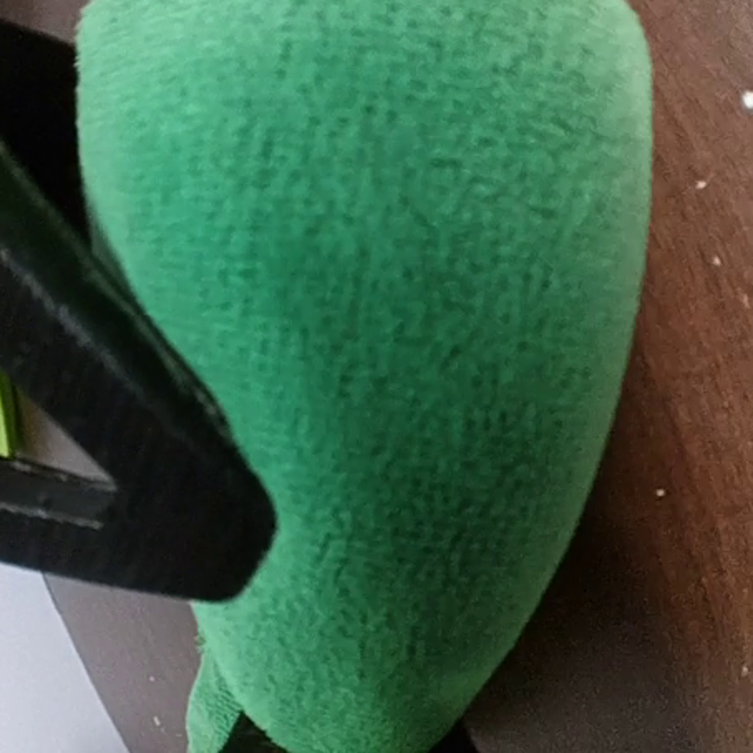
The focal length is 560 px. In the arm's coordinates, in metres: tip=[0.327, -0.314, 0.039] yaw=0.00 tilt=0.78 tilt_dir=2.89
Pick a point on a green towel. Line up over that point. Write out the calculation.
Green towel: pixel (369, 171)
Going straight down, the gripper lands at: (440, 594)
Error right in the image ≈ 0.018 m (measured parallel to the ground, though from here the point appears left of the landing spot)
Error up in the image ≈ 0.080 m
Image right, in the arm's axes = (cos(yaw), sin(yaw)) = (cos(0.00), sin(0.00)) = (1.000, 0.000)
Image up, in the arm's axes = (-sin(yaw), cos(yaw)) = (0.000, 1.000)
Move = error right × image right + error up × image up = 0.018 × (1.000, 0.000) + 0.080 × (0.000, 1.000) = (0.018, 0.080) m
Goal = tip + move = (0.327, -0.314) + (0.018, 0.080) = (0.345, -0.234) m
Length of the move = √(0.018² + 0.080²) = 0.082 m
Lined up to begin with (within 0.02 m)? 0.082 ≥ 0.02, so no
